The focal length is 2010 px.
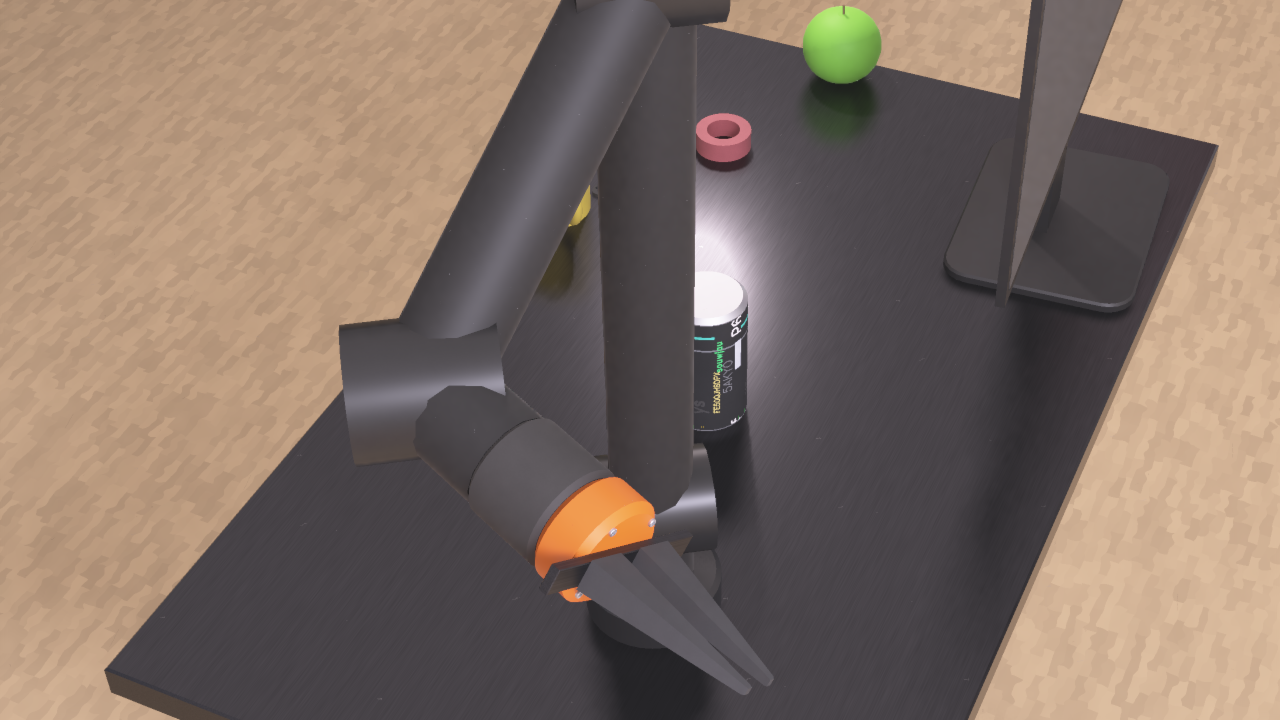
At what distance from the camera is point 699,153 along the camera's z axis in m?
1.935

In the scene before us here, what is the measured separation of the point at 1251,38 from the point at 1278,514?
1103 millimetres

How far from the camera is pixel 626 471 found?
54.36 inches

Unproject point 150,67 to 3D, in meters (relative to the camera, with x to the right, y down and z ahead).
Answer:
(-0.815, -0.487, 3.347)

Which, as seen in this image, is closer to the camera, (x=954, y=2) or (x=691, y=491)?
(x=691, y=491)

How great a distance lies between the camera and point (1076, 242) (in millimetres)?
1803

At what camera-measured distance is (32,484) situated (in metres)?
2.622

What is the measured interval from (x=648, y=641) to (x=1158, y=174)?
28.86 inches

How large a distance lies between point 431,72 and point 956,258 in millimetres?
1692

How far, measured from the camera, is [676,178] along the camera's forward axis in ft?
3.895

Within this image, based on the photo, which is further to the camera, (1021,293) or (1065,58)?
(1021,293)

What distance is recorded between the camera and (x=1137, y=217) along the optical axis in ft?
5.998

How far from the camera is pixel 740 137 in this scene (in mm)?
1921

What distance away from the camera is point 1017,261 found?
1575 millimetres

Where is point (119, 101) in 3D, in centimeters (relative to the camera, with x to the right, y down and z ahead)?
(-84.8, -42.1, 327.5)

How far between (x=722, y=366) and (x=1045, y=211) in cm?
38.5
